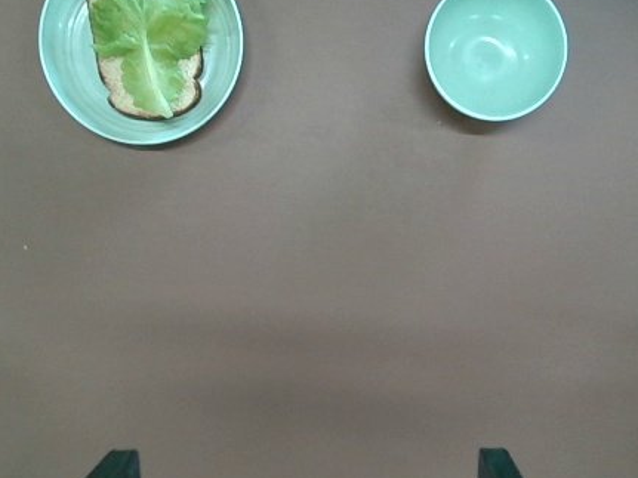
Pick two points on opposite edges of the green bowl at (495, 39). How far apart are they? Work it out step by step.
Actual span: about 13.3 cm
Edge pixels: (425, 48), (566, 48)
Apparent span = 566 - 425 = 141 px
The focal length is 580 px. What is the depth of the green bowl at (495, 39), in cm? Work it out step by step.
Depth = focal length * actual span / apparent span = 580 * 13.3 / 141 = 54.7 cm
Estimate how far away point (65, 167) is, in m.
0.587
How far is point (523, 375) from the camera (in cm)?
60.7
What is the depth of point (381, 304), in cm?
60.0
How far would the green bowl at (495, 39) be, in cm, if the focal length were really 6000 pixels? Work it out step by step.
Depth = focal length * actual span / apparent span = 6000 * 13.3 / 141 = 566.0 cm
